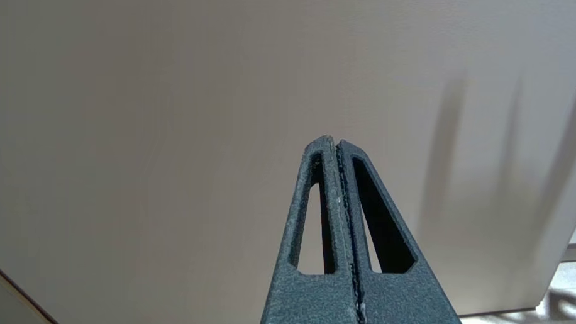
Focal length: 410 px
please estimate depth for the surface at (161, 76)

about 462 mm

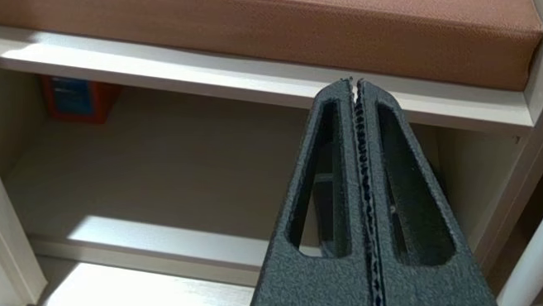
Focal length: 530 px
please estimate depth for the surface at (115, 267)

about 918 mm

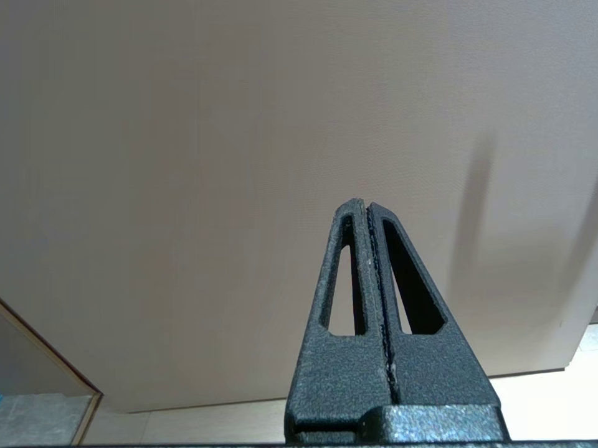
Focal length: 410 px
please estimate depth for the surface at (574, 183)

about 491 mm

